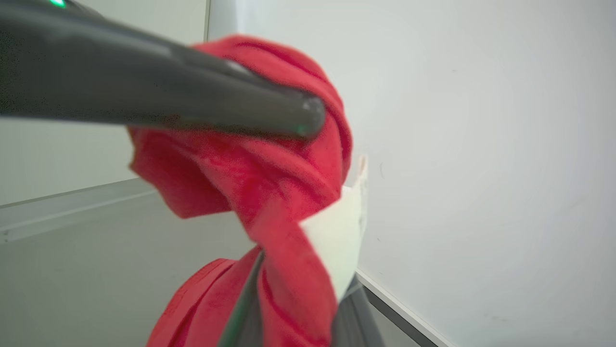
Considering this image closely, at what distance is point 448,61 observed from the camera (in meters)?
0.437

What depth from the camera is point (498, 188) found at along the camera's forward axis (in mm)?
432

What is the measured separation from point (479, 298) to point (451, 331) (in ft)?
0.420

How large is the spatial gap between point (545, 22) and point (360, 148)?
0.395 m

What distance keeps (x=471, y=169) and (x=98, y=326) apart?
28.01 inches

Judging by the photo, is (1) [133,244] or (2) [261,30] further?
(2) [261,30]

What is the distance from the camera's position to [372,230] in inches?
25.43

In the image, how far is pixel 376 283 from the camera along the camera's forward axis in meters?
0.679

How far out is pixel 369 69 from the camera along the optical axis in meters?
0.544

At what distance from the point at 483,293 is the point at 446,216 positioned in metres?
0.187

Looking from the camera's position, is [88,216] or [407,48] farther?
[88,216]

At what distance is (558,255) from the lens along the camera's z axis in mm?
390

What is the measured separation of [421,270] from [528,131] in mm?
371

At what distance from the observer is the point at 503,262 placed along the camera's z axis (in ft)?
1.493

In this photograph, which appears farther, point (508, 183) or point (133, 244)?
point (133, 244)

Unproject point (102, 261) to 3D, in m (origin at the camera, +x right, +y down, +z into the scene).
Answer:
(-0.405, 0.140, 0.449)

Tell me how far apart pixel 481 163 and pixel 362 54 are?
14.01 inches

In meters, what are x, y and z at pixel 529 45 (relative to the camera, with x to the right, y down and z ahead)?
(0.364, -0.238, 0.353)

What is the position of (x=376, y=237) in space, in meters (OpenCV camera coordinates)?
(0.194, 0.127, 0.646)

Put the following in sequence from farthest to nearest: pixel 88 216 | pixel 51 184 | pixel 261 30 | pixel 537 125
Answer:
pixel 261 30, pixel 88 216, pixel 51 184, pixel 537 125

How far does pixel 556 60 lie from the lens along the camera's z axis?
33.6 cm

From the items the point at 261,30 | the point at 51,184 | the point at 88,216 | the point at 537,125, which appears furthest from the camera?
the point at 261,30

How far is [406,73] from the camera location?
1.616ft
